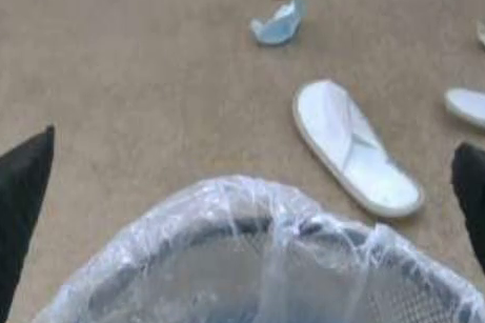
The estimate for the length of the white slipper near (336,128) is 9.4 inches.
